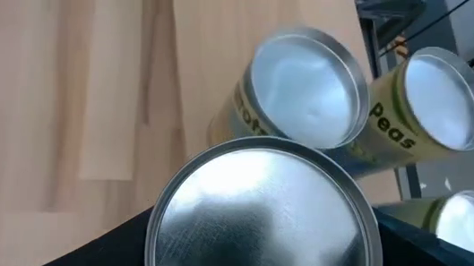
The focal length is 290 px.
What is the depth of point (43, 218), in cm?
22.2
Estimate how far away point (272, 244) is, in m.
0.09
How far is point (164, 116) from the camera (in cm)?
26.9
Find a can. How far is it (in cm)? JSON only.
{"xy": [263, 246], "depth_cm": 8.5}
